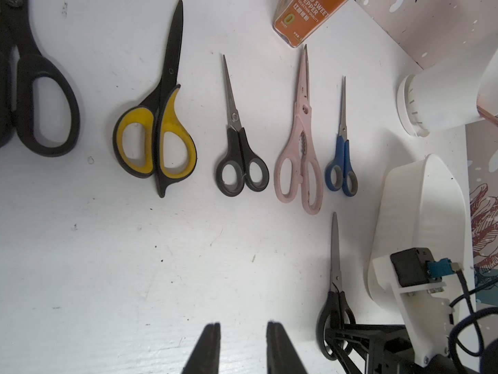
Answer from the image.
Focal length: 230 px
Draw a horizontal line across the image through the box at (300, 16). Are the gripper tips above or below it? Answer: below
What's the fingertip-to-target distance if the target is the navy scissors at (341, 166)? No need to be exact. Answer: about 11 in
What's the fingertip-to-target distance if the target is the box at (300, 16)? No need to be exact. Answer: about 12 in
